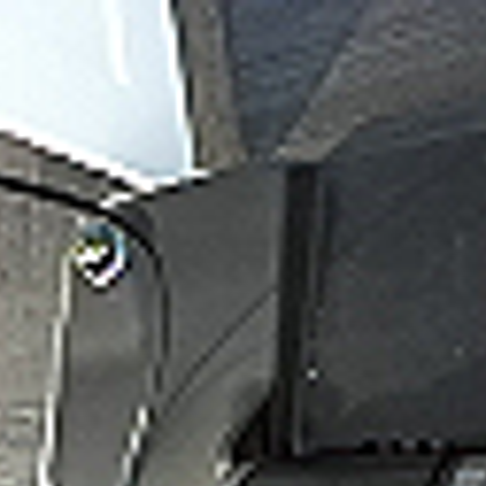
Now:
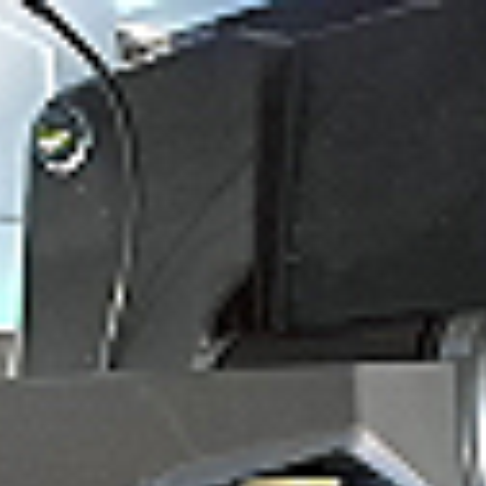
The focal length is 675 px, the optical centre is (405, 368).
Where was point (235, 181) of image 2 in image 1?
[260, 304]
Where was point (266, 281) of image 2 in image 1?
[286, 399]
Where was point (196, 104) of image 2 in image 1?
[227, 225]
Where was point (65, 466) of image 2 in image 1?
out of view
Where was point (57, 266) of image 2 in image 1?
[89, 371]
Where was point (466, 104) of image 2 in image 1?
[483, 236]
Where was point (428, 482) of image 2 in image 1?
out of view
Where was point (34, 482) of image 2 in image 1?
out of view
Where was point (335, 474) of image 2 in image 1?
out of view
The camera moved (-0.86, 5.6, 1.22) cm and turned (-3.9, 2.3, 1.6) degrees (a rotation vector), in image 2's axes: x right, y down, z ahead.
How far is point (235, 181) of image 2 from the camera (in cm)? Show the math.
In image 1: (260, 304)
Lens distortion: small
Corrected for the turn = (260, 304) rotated by (3.9, -2.3, -1.6) degrees = (228, 261)
Disparity in y = 261 − 181 = 80 px
Pixels from centre = 261 − 368 = -107 px
Depth = (focal length × move down − pixels from centre × move ahead) / disparity = (675 × 5.6 − (-107) × 1.22) / 80 = (3780 − (-130.54)) / 80 = 3910.54 / 80 = 48.9 cm
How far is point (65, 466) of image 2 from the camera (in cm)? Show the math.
In image 1: out of view, so can't triangulate
Estimated depth ≈ 13.1 cm
